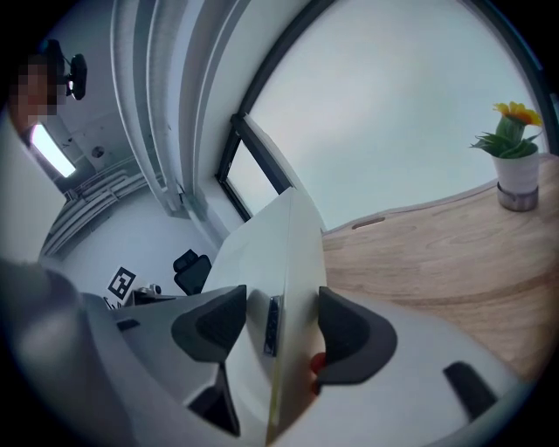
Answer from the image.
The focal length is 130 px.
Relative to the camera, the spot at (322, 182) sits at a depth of 85.6 centimetres.
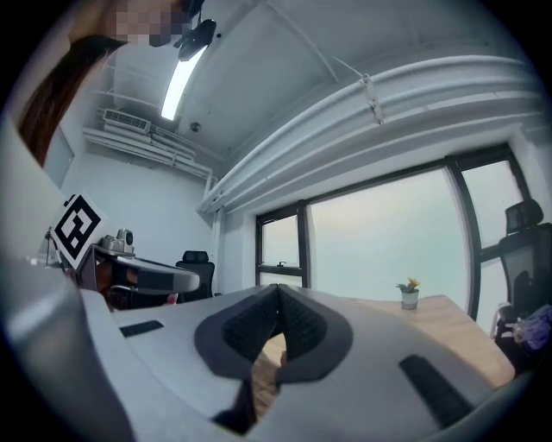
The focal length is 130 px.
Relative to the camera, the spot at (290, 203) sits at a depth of 178.6 centimetres.
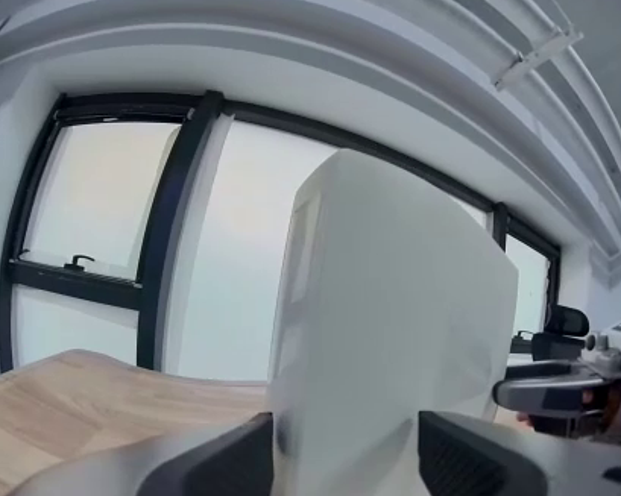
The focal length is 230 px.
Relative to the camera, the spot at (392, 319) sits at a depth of 8.5 centimetres.
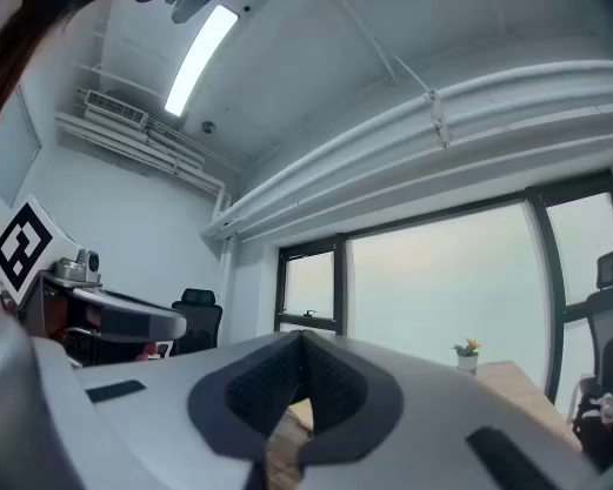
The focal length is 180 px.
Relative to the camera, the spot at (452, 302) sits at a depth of 106.9 centimetres.
